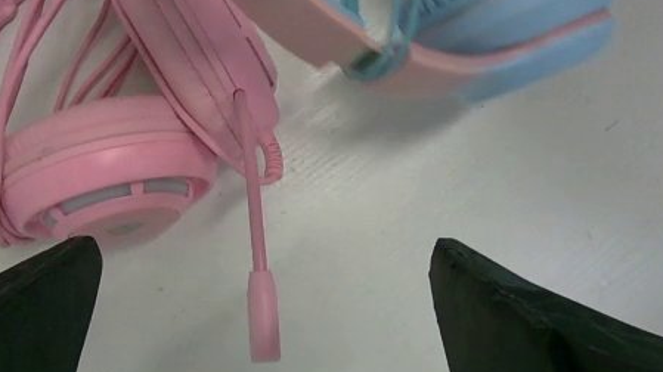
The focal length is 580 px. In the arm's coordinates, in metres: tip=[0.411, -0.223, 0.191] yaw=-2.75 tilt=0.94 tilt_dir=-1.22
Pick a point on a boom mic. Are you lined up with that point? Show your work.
Boom mic: at (262, 269)
Spot straight below the gripper: (261, 241)
Offset right in the picture ≈ 0.000 m
Offset up in the picture ≈ -0.010 m
Picture right, in the arm's axes = (cos(yaw), sin(yaw)) = (cos(-2.75), sin(-2.75)) = (-0.924, -0.382)
Picture up, in the arm's axes = (-sin(yaw), cos(yaw)) = (0.382, -0.924)
Move = offset right × picture right + offset up × picture up = 0.000 × (-0.924, -0.382) + (-0.010) × (0.382, -0.924) = (-0.004, 0.009) m
New position = tip + move = (0.411, -0.223) + (-0.004, 0.009) = (0.407, -0.214) m
Length of the move = √((-0.004)² + 0.009²) = 0.010 m
Lined up (within 0.02 m)? 0.010 < 0.02, so yes
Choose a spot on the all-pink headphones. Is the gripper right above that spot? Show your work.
All-pink headphones: at (90, 157)
Spot straight below the gripper: (261, 241)
Offset right in the picture ≈ -0.069 m
Offset up in the picture ≈ 0.033 m
Picture right, in the arm's axes = (cos(yaw), sin(yaw)) = (cos(-2.75), sin(-2.75)) = (-0.924, -0.382)
Picture up, in the arm's axes = (-sin(yaw), cos(yaw)) = (0.382, -0.924)
Move = offset right × picture right + offset up × picture up = -0.069 × (-0.924, -0.382) + 0.033 × (0.382, -0.924) = (0.076, -0.004) m
New position = tip + move = (0.411, -0.223) + (0.076, -0.004) = (0.487, -0.227) m
Length of the move = √(0.076² + (-0.004)²) = 0.076 m
Lined up (within 0.02 m)? 0.076 ≥ 0.02, so no
